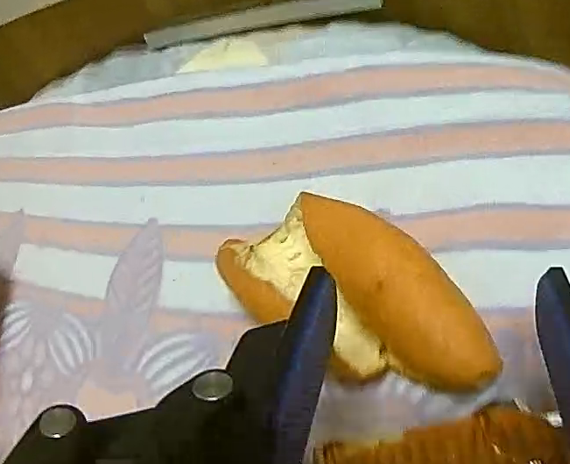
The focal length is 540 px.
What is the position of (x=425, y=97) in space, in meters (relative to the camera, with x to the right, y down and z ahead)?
(0.053, -0.051, 0.196)

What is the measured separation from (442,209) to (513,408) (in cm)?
7.3

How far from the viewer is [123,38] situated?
0.31 meters

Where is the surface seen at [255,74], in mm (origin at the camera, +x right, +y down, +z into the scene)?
(-16, -73, 247)

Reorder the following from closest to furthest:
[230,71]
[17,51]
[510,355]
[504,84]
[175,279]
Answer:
[510,355] < [504,84] < [175,279] < [230,71] < [17,51]

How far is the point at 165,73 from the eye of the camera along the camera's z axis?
0.920 feet

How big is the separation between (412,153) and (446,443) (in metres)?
0.10

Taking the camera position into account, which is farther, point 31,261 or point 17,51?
point 17,51

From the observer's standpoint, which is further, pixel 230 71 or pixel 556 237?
pixel 230 71

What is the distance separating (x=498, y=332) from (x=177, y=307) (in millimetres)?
115

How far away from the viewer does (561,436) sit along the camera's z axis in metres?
0.11

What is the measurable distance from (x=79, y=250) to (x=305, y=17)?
0.16 metres

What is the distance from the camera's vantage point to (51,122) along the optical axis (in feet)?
0.98

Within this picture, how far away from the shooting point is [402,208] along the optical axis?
0.18 m

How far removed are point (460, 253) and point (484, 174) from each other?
0.100ft

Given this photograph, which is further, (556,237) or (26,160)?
(26,160)

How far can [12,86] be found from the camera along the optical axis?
381 millimetres

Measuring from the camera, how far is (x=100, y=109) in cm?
28.3

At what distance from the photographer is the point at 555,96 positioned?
178mm

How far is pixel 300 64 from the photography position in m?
0.24

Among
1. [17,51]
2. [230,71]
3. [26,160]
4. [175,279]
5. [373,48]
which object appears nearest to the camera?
[175,279]

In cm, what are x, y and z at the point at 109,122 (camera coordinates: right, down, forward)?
(-9.6, -5.4, 27.4)

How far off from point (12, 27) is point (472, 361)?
350mm
